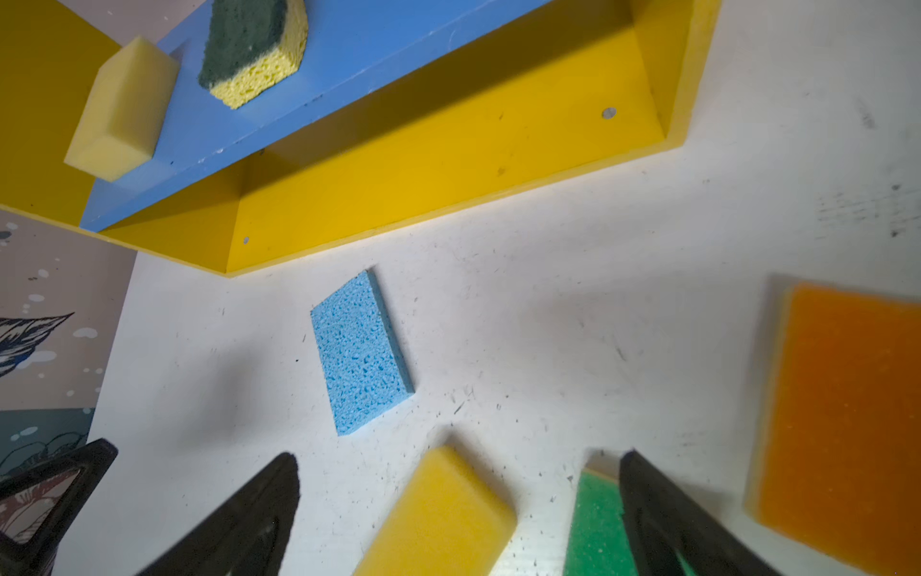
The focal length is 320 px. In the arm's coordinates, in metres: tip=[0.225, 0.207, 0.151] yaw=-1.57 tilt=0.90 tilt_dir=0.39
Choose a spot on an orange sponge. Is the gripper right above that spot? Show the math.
Orange sponge: at (842, 419)
Spot straight below the gripper: (551, 437)
Gap right in the image ≈ 0.137 m
Gap up in the image ≈ 0.013 m
Image right, in the arm's axes = (cos(yaw), sin(yaw)) = (cos(-1.57), sin(-1.57)) = (0.001, -1.000)
Image up, in the arm's axes = (-sin(yaw), cos(yaw)) = (1.000, 0.001)
Move = gap right * image right + gap up * image up = 0.137 * (0.001, -1.000) + 0.013 * (1.000, 0.001) = (0.013, -0.137) m
Goal = tip + move = (0.225, 0.207) + (0.013, -0.137) = (0.238, 0.070) m
Distance to move = sqrt(0.013^2 + (-0.137)^2) = 0.138 m
Lined up (within 0.02 m)? 0.138 >= 0.02, so no
